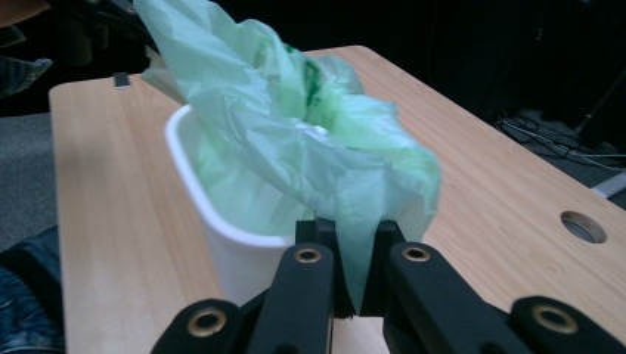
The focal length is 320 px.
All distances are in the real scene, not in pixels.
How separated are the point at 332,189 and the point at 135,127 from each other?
0.419 metres

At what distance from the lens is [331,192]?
3.54 inches

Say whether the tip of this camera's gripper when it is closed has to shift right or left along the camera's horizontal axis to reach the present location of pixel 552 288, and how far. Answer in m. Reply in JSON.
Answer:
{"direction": "right", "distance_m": 0.230}

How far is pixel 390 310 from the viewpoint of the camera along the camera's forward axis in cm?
7.5

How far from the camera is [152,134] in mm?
418

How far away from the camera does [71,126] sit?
413mm

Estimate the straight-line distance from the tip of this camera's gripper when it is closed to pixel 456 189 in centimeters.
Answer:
34.2

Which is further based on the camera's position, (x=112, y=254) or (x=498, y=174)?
(x=498, y=174)

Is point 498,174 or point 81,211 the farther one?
point 498,174

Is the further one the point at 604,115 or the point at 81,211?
the point at 604,115

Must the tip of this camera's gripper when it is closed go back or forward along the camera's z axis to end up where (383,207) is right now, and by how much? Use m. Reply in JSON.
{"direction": "back", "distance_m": 0.027}

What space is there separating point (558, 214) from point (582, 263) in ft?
0.231

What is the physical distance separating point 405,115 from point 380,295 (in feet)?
1.571

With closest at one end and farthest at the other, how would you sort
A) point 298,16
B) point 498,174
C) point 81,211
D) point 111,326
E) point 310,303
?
1. point 310,303
2. point 111,326
3. point 81,211
4. point 498,174
5. point 298,16

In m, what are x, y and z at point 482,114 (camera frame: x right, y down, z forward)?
(0.865, -0.319, 1.630)

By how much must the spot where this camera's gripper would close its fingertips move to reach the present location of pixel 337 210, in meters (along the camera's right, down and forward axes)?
(-0.002, 0.002, -0.026)

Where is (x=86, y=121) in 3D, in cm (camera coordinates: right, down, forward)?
(-30.0, -7.3, 42.3)

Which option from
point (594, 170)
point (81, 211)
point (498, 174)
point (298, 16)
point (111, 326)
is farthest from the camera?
point (594, 170)

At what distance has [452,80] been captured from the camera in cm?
157.7

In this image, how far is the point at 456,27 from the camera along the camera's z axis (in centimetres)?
143.7

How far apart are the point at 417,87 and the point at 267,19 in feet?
2.926

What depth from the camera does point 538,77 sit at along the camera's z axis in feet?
5.554

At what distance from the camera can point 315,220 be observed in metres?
0.090

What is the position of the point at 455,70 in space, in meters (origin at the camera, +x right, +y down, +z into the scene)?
(0.691, -0.517, 1.545)

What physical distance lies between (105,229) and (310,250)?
0.310m

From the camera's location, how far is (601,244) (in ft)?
1.205

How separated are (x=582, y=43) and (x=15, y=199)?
258.7 cm
